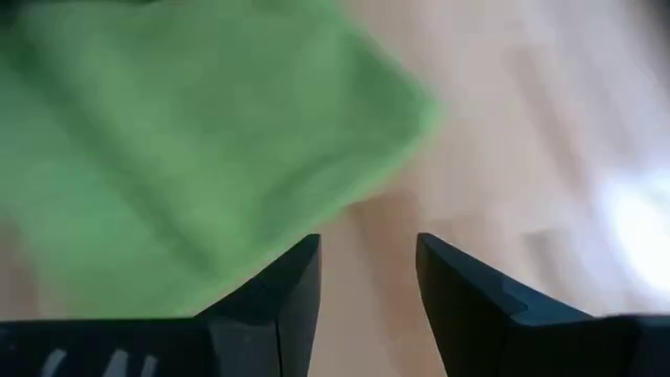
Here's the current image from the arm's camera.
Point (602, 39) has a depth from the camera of 24.4 centimeters.
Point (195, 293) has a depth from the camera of 15.3 centimeters.
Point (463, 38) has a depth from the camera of 22.1 centimeters.
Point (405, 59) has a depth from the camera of 20.8 centimeters.
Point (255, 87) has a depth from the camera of 18.5 centimeters.
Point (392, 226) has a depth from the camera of 17.9 centimeters.
